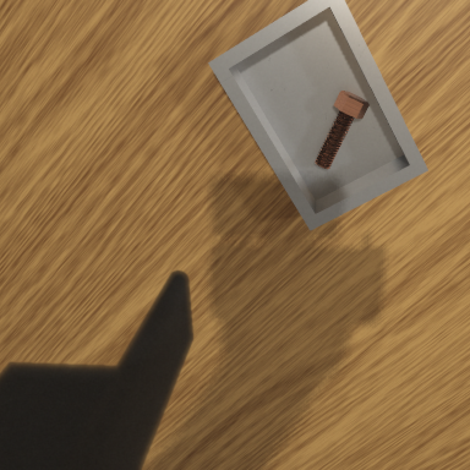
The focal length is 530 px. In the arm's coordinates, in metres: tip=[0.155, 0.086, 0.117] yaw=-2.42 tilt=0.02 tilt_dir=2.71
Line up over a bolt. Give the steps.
Bolt: at (342, 125)
Spot straight below the gripper: (336, 103)
Offset right in the image ≈ 0.004 m
Offset up in the image ≈ -0.011 m
Image right, in the arm's axes = (cos(yaw), sin(yaw)) = (cos(-2.42), sin(-2.42)) = (-0.751, -0.661)
Image up, in the arm's axes = (-sin(yaw), cos(yaw)) = (0.661, -0.751)
Move = offset right × image right + offset up × image up = 0.004 × (-0.751, -0.661) + (-0.011) × (0.661, -0.751) = (-0.010, 0.006) m
Target = tip + move = (0.155, 0.086) + (-0.010, 0.006) = (0.145, 0.092) m
Distance to move = √((-0.010)² + 0.006²) = 0.012 m
Lined up already (within 0.02 m)? 0.012 < 0.02, so yes
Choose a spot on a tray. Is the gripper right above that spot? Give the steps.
Tray: at (306, 113)
Spot straight below the gripper: (336, 103)
Offset right in the image ≈ -0.017 m
Offset up in the image ≈ -0.007 m
Image right, in the arm's axes = (cos(yaw), sin(yaw)) = (cos(-2.42), sin(-2.42)) = (-0.751, -0.661)
Image up, in the arm's axes = (-sin(yaw), cos(yaw)) = (0.661, -0.751)
Move = offset right × image right + offset up × image up = -0.017 × (-0.751, -0.661) + (-0.007) × (0.661, -0.751) = (0.008, 0.016) m
Target = tip + move = (0.155, 0.086) + (0.008, 0.016) = (0.163, 0.102) m
Distance to move = √(0.008² + 0.016²) = 0.018 m
Lined up (within 0.02 m)? 0.018 < 0.02, so yes
